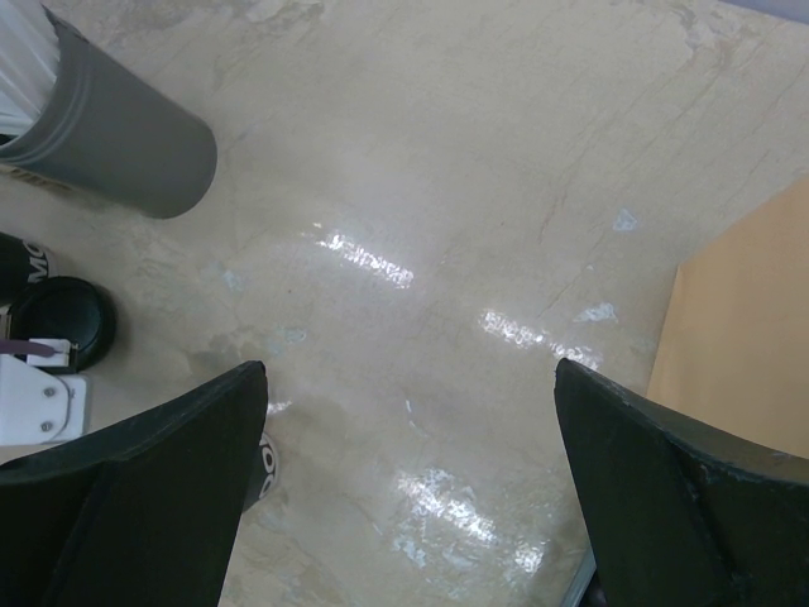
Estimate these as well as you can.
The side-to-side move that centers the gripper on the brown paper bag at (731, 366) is 14.2 cm right.
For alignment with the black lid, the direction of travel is left.
